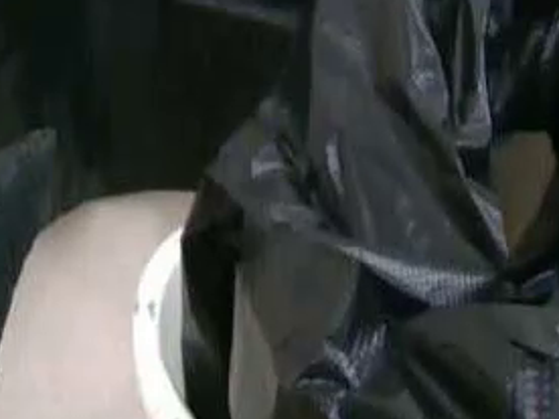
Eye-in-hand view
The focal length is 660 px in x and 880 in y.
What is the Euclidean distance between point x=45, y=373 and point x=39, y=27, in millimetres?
Just about 225 mm.
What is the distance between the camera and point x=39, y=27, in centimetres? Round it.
Estimated at 36 cm.
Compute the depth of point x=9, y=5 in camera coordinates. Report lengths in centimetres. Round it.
That's 34 cm.
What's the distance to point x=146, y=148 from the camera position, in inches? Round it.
The depth is 19 in.
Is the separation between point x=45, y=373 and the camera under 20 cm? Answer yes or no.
No.
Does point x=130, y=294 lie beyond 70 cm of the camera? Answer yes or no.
No.
